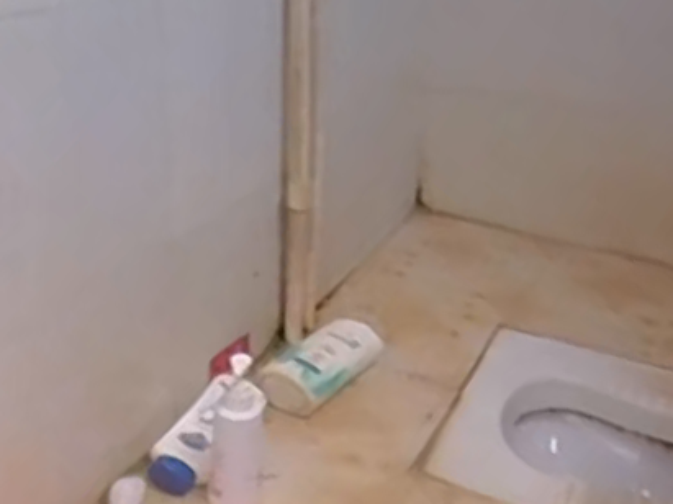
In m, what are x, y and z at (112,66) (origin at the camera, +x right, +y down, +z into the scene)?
(-0.245, -0.203, 1.017)

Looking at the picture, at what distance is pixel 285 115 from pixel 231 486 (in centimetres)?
50.8

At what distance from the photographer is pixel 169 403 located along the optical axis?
1.175 metres

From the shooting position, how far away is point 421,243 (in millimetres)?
1825

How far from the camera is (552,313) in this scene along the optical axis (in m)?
1.548

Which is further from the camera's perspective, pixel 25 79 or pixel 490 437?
pixel 490 437

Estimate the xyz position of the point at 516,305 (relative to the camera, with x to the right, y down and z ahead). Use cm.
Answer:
(31.1, 9.2, 158.3)

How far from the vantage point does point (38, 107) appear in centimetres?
95.3

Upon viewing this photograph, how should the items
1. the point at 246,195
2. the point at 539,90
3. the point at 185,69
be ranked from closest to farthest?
the point at 185,69
the point at 246,195
the point at 539,90

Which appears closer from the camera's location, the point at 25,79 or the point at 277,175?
the point at 25,79

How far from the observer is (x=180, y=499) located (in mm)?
1078

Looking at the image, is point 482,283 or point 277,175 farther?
point 482,283

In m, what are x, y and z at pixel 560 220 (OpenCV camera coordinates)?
(0.448, -0.064, 1.833)

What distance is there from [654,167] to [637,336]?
1.042 feet

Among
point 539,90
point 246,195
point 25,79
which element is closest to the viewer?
point 25,79

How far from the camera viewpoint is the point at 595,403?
1.398 metres

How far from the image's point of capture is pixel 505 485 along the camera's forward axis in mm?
1171

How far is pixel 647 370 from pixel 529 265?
375 mm

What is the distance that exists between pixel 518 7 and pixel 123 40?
623mm

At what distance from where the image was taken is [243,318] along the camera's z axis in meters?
1.304

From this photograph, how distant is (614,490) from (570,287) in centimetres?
40.3

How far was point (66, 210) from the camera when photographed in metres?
0.997

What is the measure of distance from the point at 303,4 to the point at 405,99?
1.454ft
